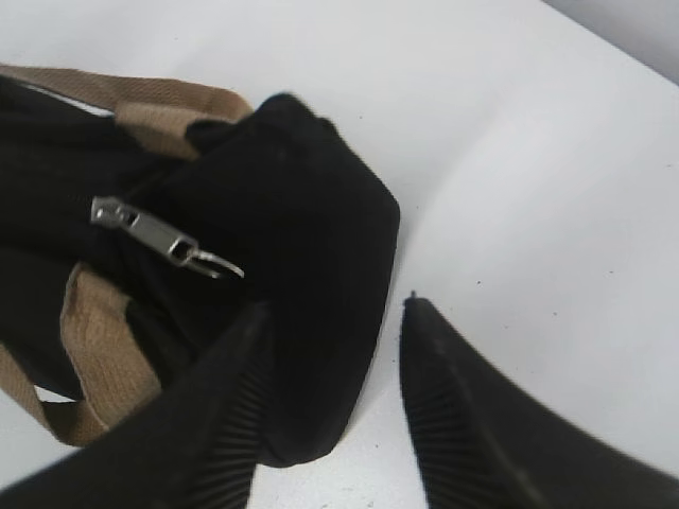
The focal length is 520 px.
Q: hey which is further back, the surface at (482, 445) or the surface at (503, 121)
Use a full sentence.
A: In terms of distance to the camera, between the surface at (482, 445) and the surface at (503, 121) the larger belongs to the surface at (503, 121).
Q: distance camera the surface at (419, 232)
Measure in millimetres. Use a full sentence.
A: Looking through the camera, the surface at (419, 232) is about 320 mm away.
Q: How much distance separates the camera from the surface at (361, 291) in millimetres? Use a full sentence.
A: The depth at the surface at (361, 291) is 285 mm.
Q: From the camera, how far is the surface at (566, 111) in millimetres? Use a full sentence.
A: The surface at (566, 111) has a depth from the camera of 317 mm.
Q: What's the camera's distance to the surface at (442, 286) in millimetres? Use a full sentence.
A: The camera sees the surface at (442, 286) at a depth of 310 mm.
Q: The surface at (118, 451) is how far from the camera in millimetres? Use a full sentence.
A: The surface at (118, 451) appears at a camera distance of 66 mm.
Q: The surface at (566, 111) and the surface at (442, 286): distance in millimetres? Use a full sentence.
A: From the surface at (566, 111) to the surface at (442, 286) it is 130 mm.
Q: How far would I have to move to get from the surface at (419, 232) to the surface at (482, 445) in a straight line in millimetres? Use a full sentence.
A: The direct distance between the surface at (419, 232) and the surface at (482, 445) works out to 256 mm.
